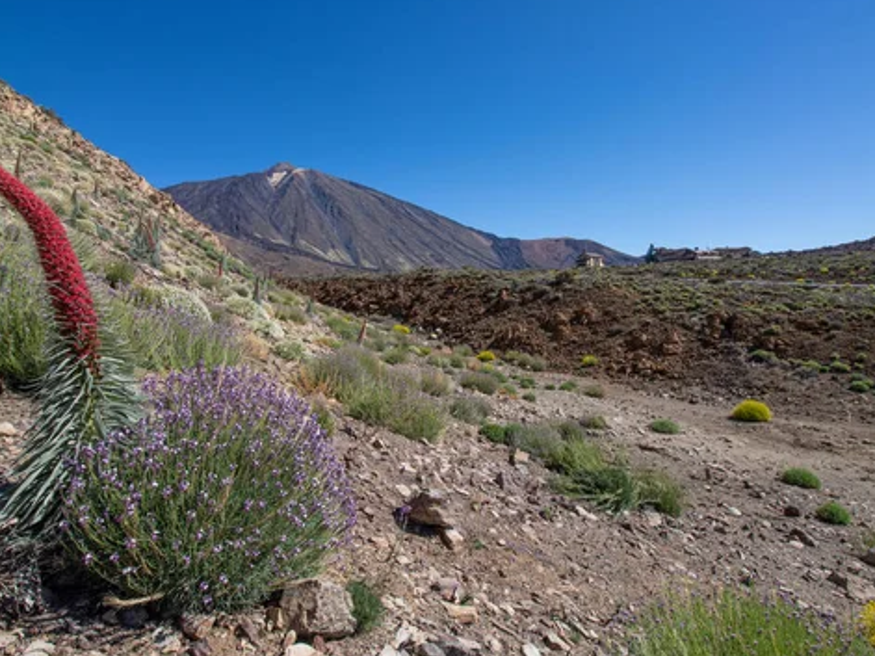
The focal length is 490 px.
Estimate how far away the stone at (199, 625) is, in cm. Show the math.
Edge pixels: (178, 621), (215, 621)
Actual size ≈ 15.6 cm
Apparent size = 215 − 178 = 37 px
Distance from the camera = focal length × actual size / apparent size = 490 × 15.6 / 37 = 206.6 cm
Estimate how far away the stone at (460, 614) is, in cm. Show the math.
Edge pixels: (444, 608), (478, 612)
Actual size ≈ 19.8 cm
Apparent size = √((478 − 444)² + (612 − 608)²) = 34 px
Distance from the camera = focal length × actual size / apparent size = 490 × 19.8 / 34 = 285.4 cm
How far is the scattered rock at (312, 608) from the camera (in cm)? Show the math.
Edge pixels: (278, 608), (354, 608)
Actual size ≈ 35.1 cm
Apparent size = 354 − 278 = 76 px
Distance from the camera = focal length × actual size / apparent size = 490 × 35.1 / 76 = 226.3 cm
